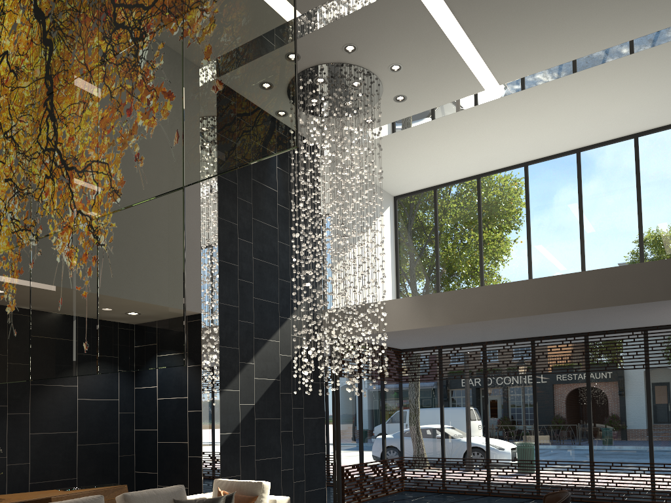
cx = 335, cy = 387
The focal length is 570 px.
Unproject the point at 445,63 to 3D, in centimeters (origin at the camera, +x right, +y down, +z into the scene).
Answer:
(139, -411, 717)

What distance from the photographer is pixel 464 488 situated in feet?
34.4

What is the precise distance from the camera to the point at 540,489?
31.7ft

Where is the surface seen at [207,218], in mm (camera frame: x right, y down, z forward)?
(-1617, -2131, 7132)

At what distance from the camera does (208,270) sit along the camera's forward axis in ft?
23.3

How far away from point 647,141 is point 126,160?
9577 millimetres

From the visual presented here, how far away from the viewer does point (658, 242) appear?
887 cm

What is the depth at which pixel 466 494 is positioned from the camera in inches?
408

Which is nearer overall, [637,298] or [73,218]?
[73,218]

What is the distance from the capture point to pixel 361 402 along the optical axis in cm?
994

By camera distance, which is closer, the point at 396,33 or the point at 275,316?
the point at 396,33

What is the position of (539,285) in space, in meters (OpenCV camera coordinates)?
(2.74, -1.37, 7.58)

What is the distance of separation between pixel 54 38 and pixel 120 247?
101cm

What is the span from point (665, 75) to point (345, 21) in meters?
4.43

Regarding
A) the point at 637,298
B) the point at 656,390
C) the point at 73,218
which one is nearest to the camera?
the point at 73,218

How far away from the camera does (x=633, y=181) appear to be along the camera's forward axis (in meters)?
9.09

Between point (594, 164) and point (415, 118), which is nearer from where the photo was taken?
point (415, 118)

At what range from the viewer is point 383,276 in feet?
24.7

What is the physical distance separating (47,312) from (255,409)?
18.2ft

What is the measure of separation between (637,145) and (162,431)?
8535mm

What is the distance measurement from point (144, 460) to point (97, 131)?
599cm

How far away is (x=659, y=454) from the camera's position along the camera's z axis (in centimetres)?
876

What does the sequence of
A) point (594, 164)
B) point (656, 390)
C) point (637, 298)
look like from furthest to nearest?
point (594, 164) > point (656, 390) > point (637, 298)
